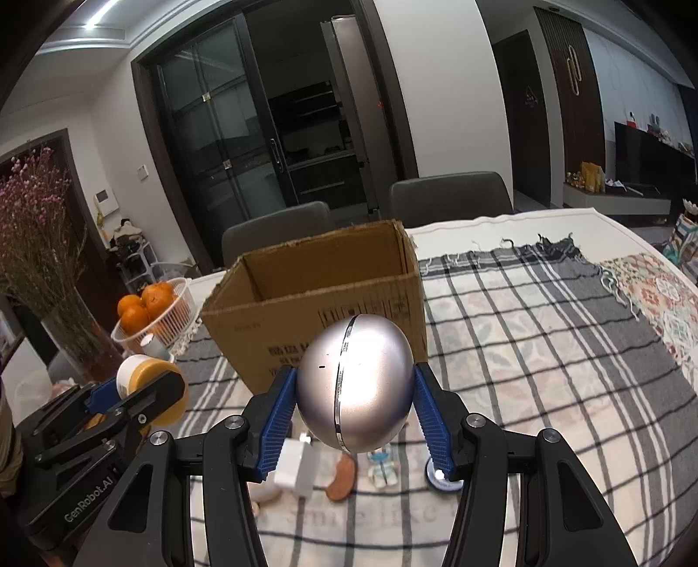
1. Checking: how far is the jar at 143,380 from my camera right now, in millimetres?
112 mm
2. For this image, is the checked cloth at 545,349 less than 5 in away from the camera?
no
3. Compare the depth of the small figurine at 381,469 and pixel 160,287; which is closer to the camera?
the small figurine at 381,469
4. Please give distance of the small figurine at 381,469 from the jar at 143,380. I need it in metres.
0.212 m
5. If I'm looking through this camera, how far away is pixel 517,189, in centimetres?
298.1 cm
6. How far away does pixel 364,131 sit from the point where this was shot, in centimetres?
141.1 cm
